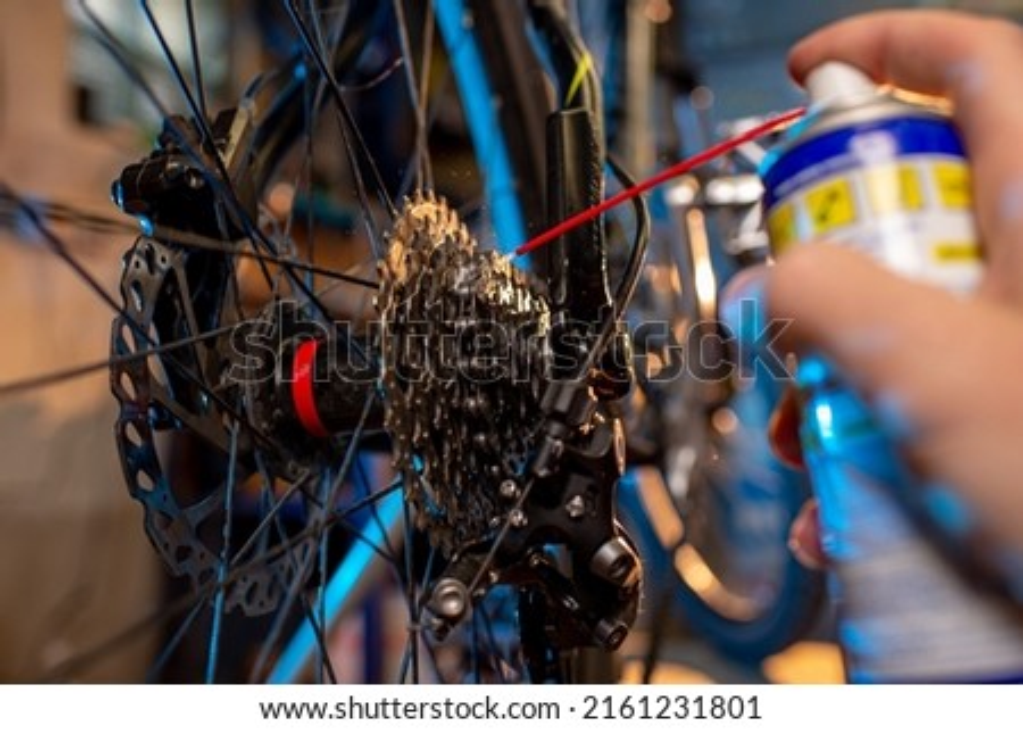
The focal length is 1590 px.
The spray can cap lies at roughly 44.7 cm from the camera.
